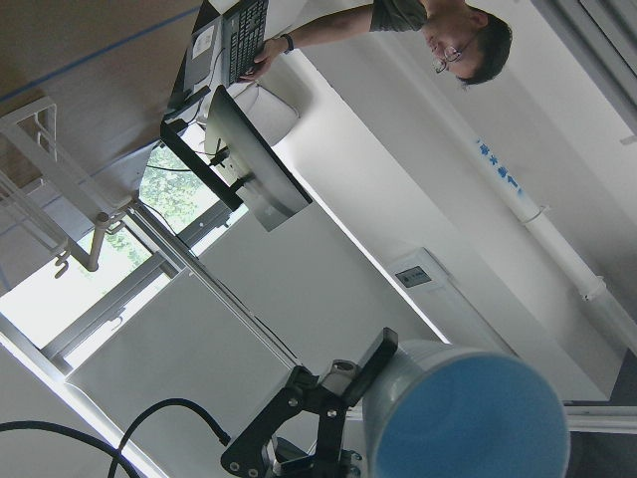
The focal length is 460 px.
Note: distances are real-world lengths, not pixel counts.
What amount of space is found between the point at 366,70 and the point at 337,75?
17.5 cm

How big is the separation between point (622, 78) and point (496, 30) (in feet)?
3.465

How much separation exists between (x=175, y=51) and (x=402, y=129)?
177.8 centimetres

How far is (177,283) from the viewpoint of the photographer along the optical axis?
247.1cm

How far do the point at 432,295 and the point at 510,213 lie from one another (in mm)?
656

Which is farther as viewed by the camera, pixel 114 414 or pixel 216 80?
pixel 114 414

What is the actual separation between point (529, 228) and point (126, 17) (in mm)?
2388

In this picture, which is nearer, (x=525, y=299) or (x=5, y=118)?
(x=5, y=118)

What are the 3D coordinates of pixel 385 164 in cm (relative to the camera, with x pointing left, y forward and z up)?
(-34.6, 240.3, 39.9)

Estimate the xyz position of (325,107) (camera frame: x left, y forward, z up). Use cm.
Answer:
(-3.6, 239.8, 69.7)

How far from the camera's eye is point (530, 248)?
8.372 ft

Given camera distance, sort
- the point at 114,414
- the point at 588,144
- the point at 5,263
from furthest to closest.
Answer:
the point at 588,144 > the point at 114,414 > the point at 5,263

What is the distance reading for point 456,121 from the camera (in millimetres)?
2387

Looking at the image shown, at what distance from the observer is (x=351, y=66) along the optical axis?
2.359m

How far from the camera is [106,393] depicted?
2226mm

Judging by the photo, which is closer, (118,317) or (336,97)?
(336,97)

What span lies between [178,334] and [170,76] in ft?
5.972

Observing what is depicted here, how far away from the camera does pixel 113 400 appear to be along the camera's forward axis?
2233 millimetres

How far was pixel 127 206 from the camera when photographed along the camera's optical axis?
1327 millimetres

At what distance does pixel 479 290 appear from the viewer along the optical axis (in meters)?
2.586

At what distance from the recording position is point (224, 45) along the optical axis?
3.825ft

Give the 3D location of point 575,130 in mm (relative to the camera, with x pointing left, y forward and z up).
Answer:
(-1339, 2410, 577)

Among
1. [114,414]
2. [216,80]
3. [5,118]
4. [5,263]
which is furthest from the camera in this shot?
[114,414]
